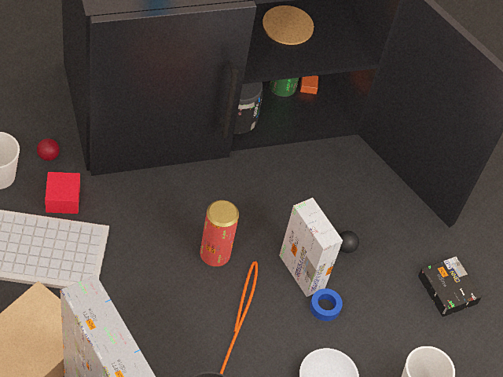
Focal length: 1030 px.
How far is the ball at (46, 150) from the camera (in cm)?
186.4
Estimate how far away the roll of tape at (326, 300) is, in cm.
177.0
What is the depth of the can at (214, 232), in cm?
169.5
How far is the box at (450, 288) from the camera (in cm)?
178.3
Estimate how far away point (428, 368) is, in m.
1.646
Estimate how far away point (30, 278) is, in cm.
170.2
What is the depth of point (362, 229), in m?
1.859
